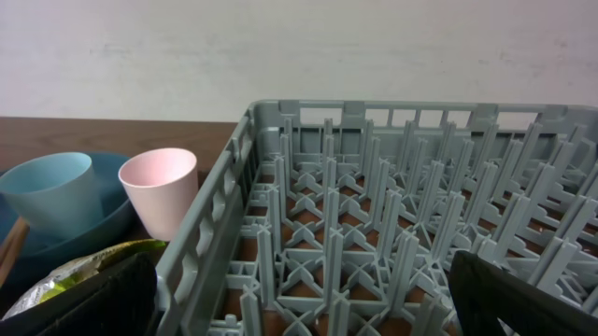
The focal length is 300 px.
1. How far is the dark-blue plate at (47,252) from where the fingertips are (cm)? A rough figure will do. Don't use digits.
Twenty-seven centimetres
